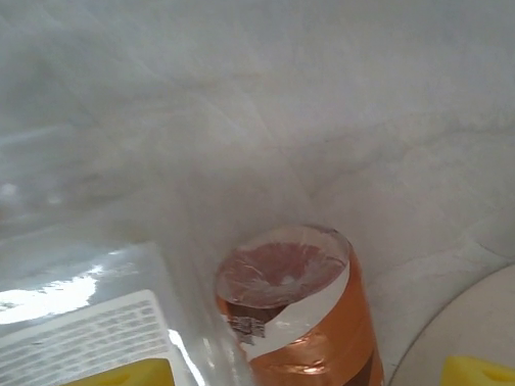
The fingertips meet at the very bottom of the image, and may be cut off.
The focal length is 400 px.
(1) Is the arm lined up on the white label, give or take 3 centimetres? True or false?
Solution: false
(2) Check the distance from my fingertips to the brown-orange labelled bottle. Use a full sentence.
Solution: Measured from the fingertips, the brown-orange labelled bottle is 4.9 centimetres away.
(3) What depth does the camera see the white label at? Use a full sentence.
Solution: The z-distance from the camera to the white label is 12.6 centimetres.
